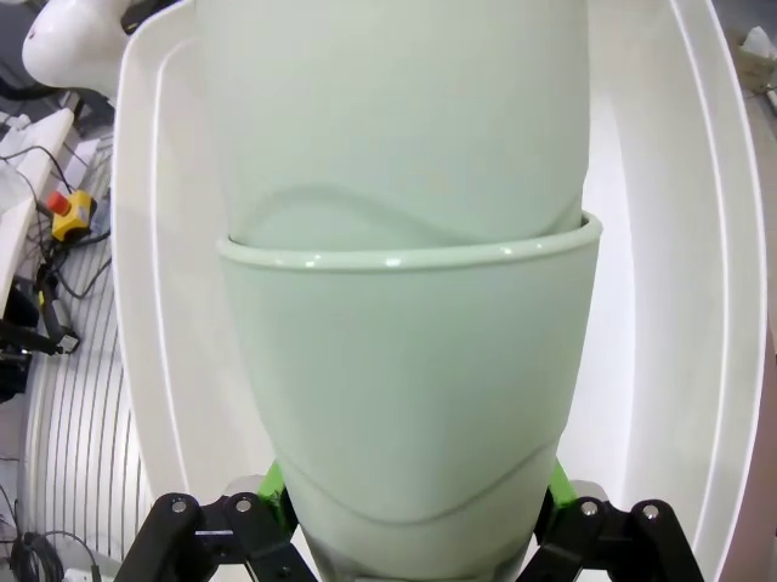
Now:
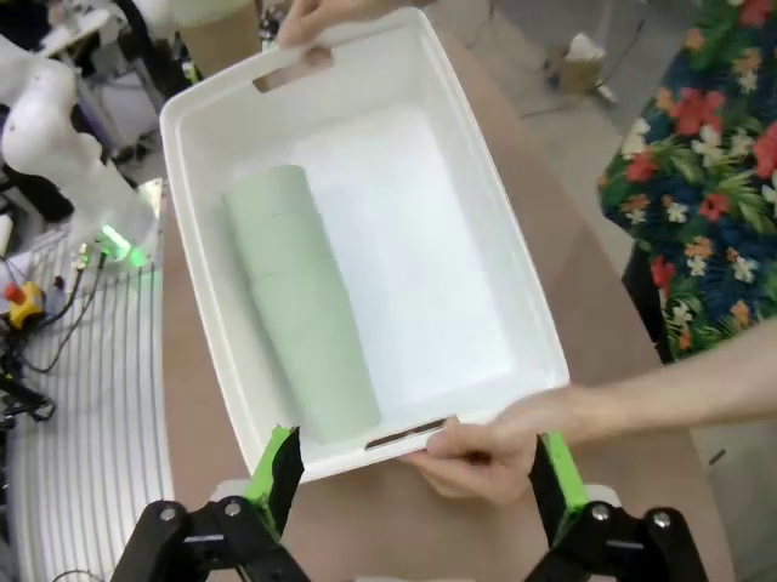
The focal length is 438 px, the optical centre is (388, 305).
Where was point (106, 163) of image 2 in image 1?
hidden
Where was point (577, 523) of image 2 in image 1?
on the gripper
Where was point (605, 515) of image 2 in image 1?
on the gripper
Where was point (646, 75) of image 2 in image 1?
out of view
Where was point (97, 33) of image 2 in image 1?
out of view
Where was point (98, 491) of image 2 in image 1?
[106, 449]
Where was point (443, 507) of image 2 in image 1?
out of view
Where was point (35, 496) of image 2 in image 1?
[47, 429]
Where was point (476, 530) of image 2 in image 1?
out of view
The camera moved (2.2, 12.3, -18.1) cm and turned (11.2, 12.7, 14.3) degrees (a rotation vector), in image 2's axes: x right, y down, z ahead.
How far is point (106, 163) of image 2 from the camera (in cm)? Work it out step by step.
In image 1: hidden, so can't triangulate
Depth by eye ≈ 66.9 cm
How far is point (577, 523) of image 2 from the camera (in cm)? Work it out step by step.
In image 1: it moves with the camera, so can't triangulate
Depth by eye ≈ 8.4 cm
